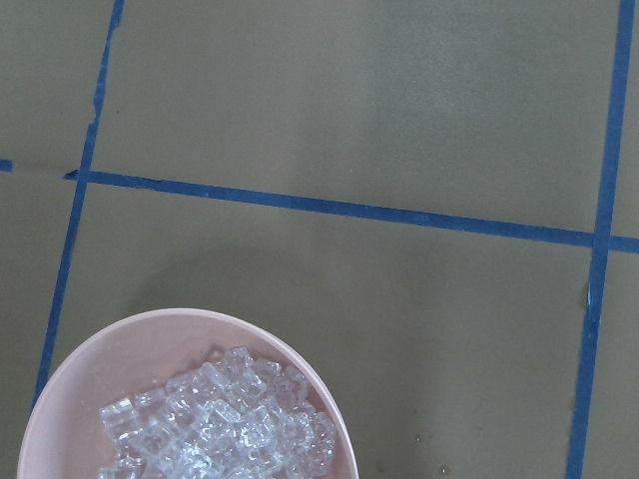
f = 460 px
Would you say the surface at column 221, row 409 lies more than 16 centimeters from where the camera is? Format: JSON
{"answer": true}
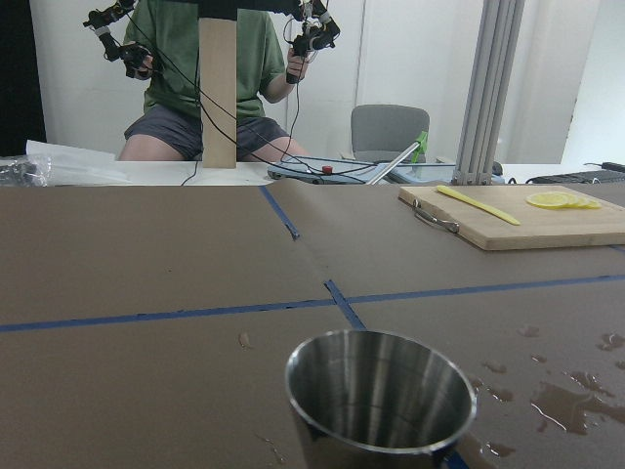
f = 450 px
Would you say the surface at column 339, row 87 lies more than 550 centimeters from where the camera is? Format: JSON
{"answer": false}
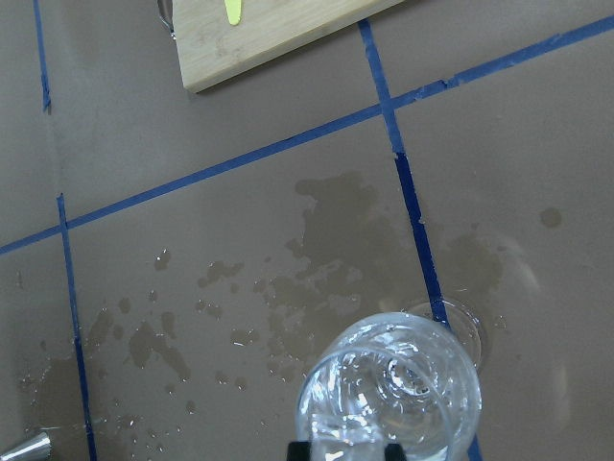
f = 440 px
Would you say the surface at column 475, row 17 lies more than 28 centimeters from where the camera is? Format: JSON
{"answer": true}
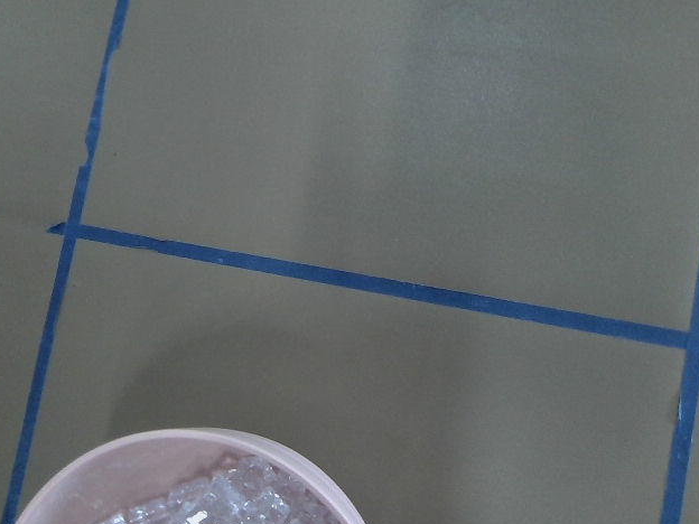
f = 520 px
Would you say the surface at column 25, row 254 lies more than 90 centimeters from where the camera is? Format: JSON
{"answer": false}
